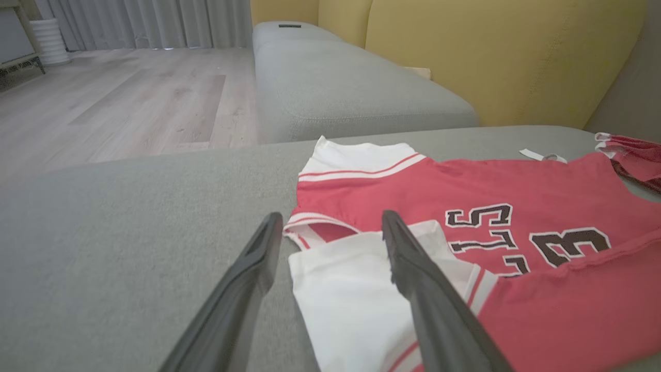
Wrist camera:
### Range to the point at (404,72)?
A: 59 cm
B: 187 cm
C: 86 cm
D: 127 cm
C: 86 cm

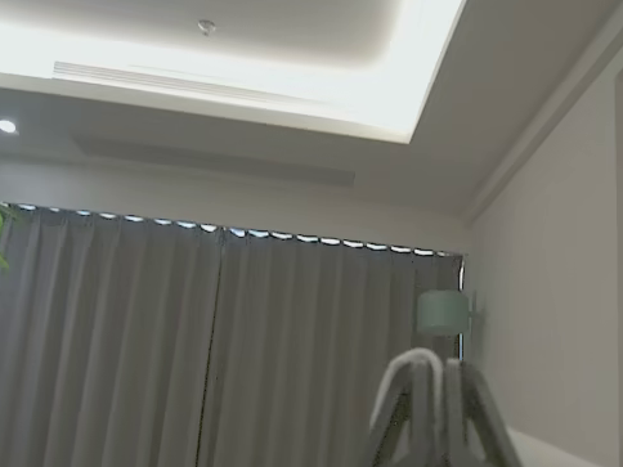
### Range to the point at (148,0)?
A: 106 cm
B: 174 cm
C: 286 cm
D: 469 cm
C: 286 cm

